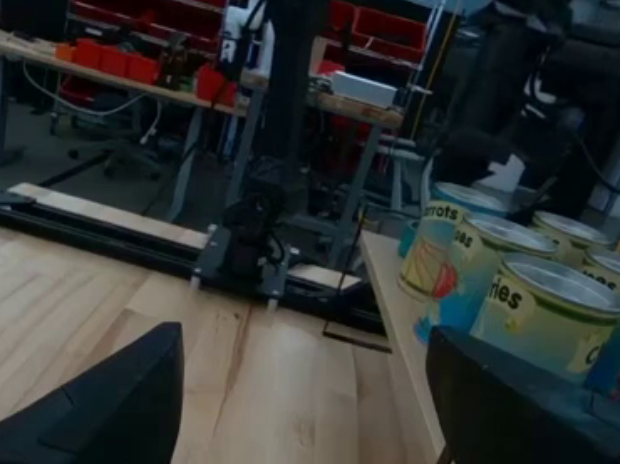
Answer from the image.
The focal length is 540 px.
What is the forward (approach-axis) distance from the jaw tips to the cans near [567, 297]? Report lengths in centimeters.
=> 17.5
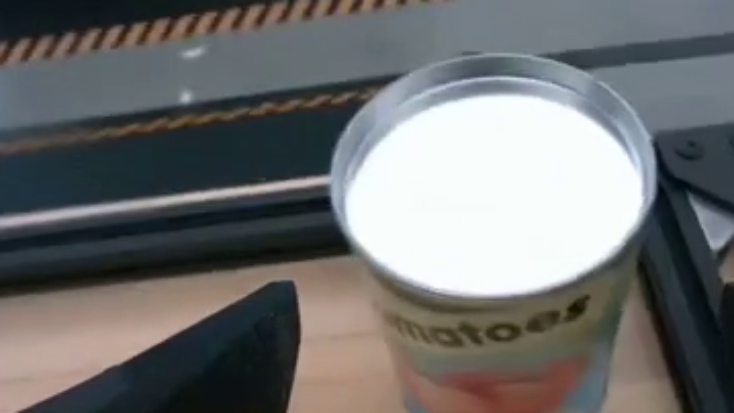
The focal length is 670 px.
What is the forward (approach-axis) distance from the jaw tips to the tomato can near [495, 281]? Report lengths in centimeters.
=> 1.5
